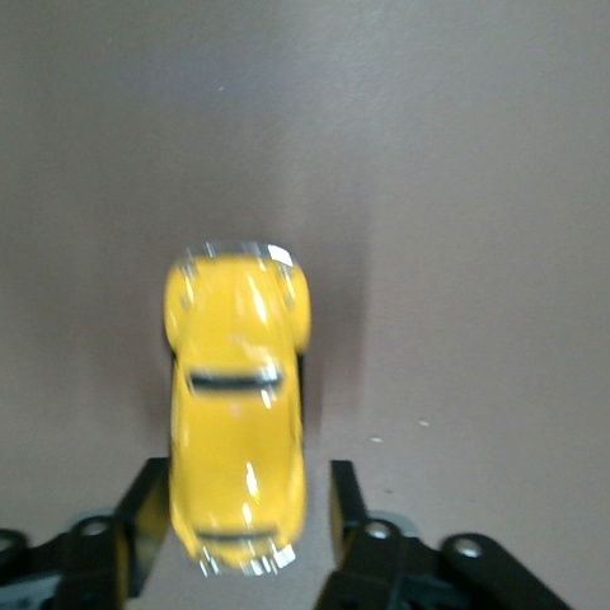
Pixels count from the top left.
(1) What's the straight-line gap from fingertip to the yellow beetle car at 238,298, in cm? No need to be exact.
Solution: Distance is 7 centimeters.
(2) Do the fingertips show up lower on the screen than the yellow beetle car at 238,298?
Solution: Yes.
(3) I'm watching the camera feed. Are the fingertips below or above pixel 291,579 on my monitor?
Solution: The fingertips appear above pixel 291,579 in the image.
